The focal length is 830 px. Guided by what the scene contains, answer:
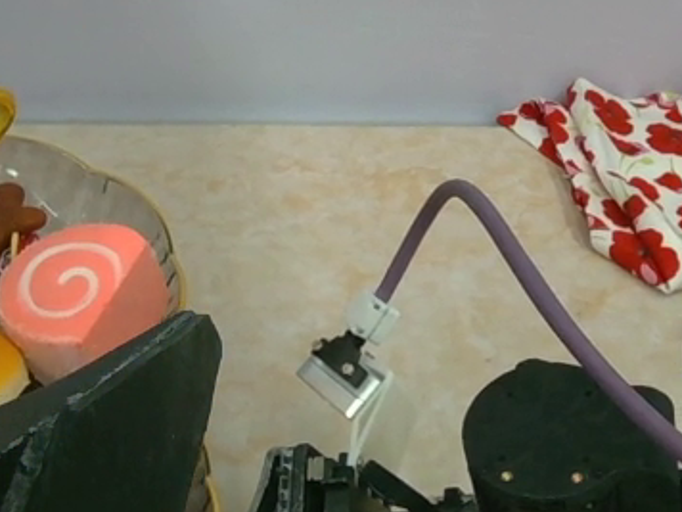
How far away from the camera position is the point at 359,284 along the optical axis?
26.65 inches

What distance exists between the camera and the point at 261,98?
2.743ft

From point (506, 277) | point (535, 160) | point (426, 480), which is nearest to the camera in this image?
point (426, 480)

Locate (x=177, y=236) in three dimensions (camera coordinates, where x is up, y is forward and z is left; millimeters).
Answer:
(16, 698, 131)

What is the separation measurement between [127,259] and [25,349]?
0.149 ft

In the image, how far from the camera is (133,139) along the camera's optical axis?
788mm

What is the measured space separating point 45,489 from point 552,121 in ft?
2.660

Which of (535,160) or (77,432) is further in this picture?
(535,160)

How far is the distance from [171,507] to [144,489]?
12mm

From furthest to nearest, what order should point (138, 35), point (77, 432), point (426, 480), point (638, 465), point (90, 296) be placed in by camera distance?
point (138, 35), point (426, 480), point (90, 296), point (638, 465), point (77, 432)

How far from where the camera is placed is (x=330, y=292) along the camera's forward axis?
0.670 meters

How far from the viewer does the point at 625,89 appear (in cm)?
88.4

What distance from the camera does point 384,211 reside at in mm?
747

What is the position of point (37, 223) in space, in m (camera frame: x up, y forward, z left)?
(0.013, 0.340, 0.117)

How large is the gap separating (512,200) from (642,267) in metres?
0.141

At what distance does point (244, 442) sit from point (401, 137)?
382mm

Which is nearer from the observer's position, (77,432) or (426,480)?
(77,432)

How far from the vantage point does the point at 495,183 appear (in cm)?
79.0

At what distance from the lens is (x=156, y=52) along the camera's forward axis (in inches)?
31.04

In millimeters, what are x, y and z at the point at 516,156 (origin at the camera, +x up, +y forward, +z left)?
(101, 825, -179)

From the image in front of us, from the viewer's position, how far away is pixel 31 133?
0.778m

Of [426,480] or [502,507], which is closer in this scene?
[502,507]

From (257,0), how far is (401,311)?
0.320 metres
